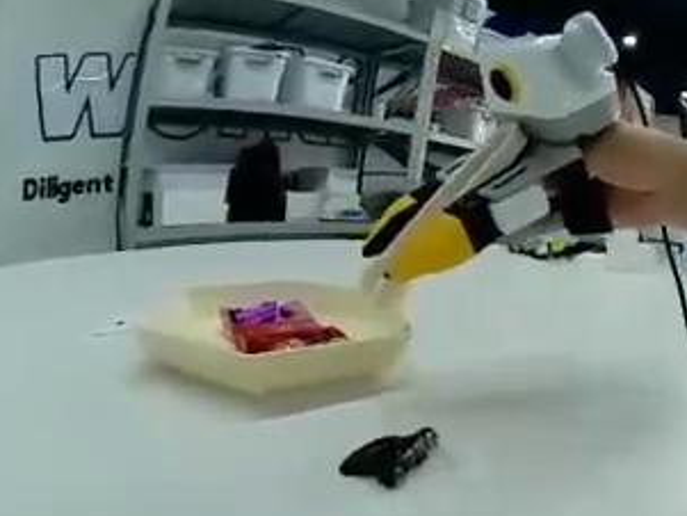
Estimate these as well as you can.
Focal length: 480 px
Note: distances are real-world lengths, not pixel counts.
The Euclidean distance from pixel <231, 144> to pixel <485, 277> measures 234.8 cm.
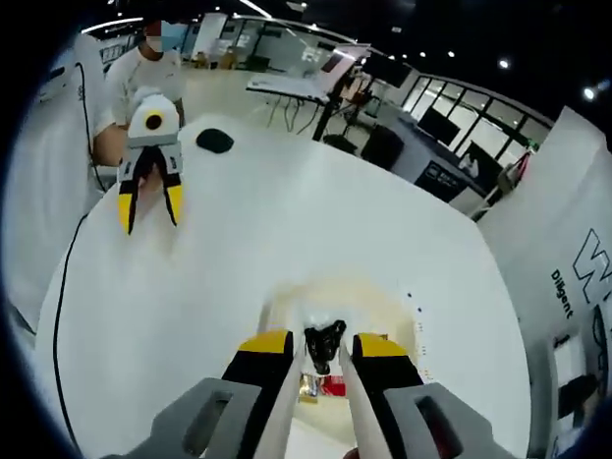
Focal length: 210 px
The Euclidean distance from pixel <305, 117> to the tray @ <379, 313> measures 355.9 cm.
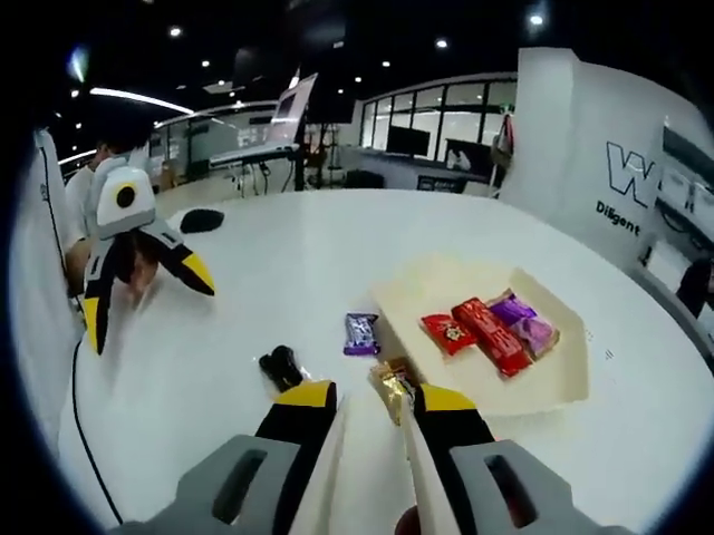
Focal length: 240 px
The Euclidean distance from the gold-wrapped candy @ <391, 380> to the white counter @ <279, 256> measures 21.7 cm.
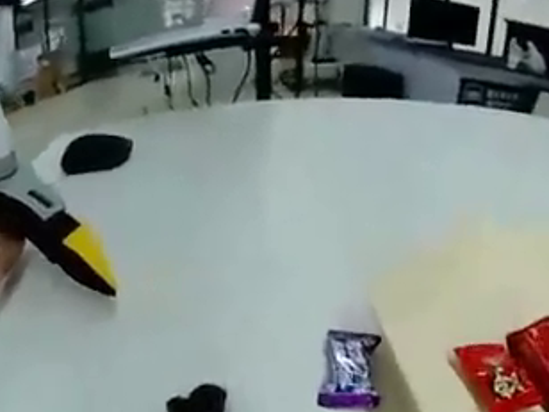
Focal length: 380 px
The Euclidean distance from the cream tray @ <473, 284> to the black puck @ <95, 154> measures 40.7 cm.
